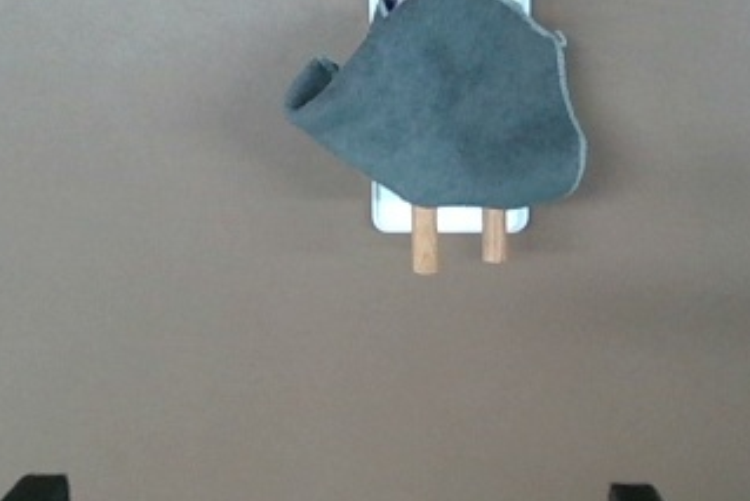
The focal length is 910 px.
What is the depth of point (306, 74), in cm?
53.4
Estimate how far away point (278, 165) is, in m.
0.634
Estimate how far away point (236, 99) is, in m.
0.630
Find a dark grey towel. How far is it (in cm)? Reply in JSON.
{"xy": [450, 109], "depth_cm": 49.0}
